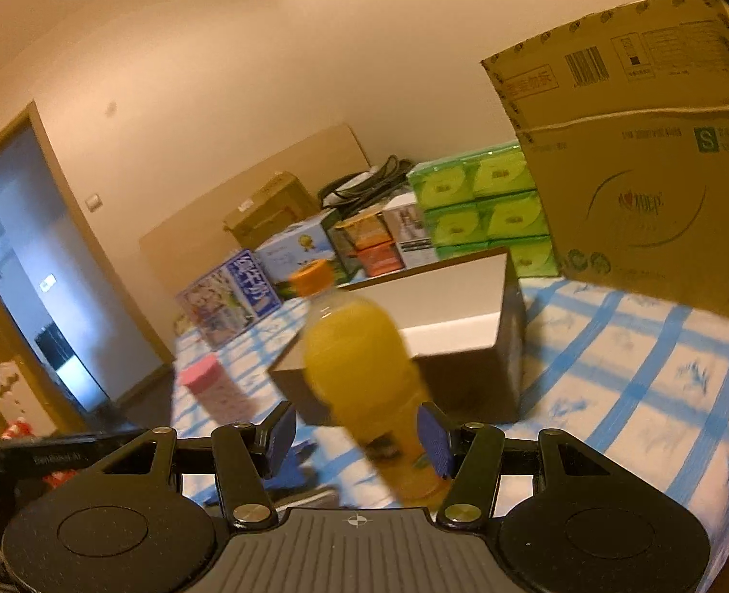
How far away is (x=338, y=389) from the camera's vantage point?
0.917ft

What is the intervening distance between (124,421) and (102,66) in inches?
104.13

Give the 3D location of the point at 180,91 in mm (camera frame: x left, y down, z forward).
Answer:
(997, -1154, 1567)

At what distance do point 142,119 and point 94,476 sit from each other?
83.17 inches

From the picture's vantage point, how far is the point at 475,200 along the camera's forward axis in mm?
639

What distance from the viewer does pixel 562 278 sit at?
58.3cm

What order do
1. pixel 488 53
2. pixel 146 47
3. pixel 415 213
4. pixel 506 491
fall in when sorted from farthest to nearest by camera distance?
pixel 146 47
pixel 488 53
pixel 415 213
pixel 506 491

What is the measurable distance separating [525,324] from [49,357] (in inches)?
141.25

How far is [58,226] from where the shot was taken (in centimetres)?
217.1

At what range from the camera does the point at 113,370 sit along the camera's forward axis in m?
2.566

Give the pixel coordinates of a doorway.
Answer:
(35, 279)

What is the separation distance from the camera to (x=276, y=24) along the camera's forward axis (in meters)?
1.667

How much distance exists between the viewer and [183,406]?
83.0 centimetres

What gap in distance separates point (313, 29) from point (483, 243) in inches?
67.32

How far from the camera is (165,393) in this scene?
243.3 centimetres

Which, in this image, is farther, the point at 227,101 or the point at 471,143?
the point at 227,101

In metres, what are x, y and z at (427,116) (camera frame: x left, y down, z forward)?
(-0.271, -0.781, 1.406)

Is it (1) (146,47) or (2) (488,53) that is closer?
(2) (488,53)
